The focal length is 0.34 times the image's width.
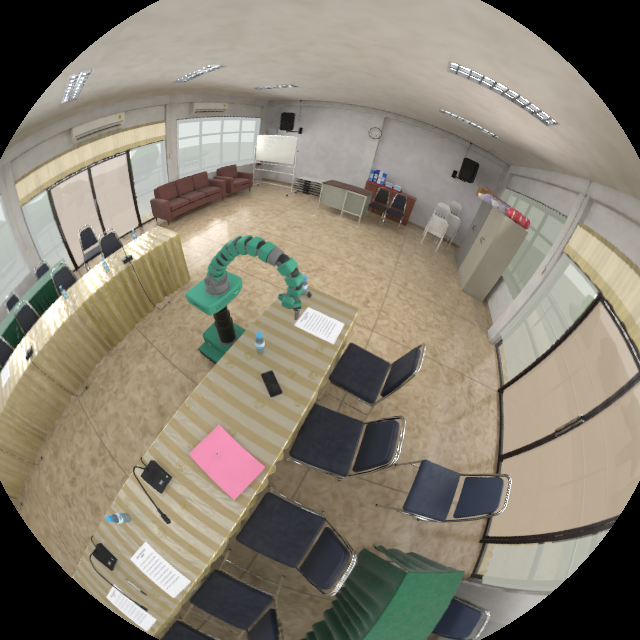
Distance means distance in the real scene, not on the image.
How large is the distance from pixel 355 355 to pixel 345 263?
213.3 cm

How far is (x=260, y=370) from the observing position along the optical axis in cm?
119.4

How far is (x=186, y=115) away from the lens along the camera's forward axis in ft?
8.99

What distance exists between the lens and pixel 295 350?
1327 millimetres

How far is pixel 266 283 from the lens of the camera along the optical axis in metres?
2.82

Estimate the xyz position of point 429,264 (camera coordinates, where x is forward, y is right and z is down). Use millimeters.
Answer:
(4099, 2337, -1185)

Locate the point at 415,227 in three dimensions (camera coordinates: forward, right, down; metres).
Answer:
(5.598, 2.846, -2.757)

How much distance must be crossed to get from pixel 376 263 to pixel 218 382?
328.8 centimetres

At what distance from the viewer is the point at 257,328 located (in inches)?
54.62

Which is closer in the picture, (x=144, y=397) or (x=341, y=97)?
(x=144, y=397)

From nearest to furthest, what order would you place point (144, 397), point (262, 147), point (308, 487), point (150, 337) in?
point (308, 487)
point (144, 397)
point (150, 337)
point (262, 147)

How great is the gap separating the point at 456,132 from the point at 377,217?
3356 millimetres

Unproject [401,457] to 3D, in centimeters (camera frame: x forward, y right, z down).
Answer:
(159.7, 74.4, 125.6)

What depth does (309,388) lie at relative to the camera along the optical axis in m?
1.17

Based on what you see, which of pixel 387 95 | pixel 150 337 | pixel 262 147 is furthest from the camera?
pixel 262 147

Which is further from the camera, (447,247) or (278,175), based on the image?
(278,175)

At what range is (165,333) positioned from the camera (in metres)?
2.02

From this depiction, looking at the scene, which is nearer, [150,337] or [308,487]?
[308,487]

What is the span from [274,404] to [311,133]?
23.783ft

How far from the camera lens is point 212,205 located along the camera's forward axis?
4534 millimetres

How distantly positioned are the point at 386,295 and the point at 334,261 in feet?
3.35

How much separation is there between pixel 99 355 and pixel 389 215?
6835 mm

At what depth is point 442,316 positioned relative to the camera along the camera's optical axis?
3.01m
